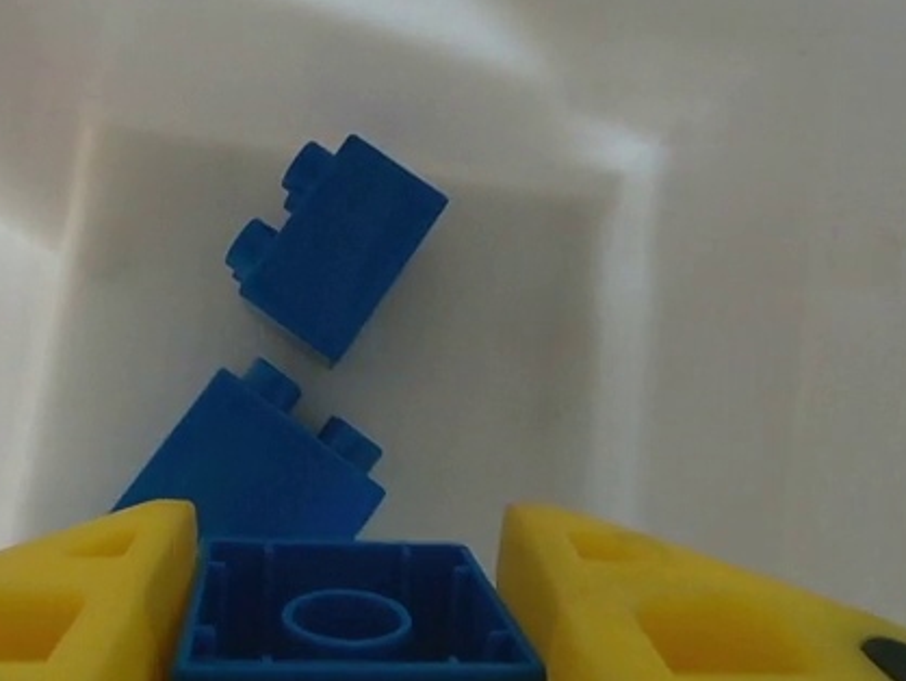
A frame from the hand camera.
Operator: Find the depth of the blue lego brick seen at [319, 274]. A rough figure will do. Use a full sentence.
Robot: From the viewpoint of this photo, the blue lego brick seen at [319, 274] is 0.13 m away.
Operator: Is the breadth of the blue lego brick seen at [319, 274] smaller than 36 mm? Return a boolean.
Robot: True
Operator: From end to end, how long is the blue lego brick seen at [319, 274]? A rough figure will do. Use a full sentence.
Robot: A ruler laid along the blue lego brick seen at [319, 274] would read about 0.03 m.
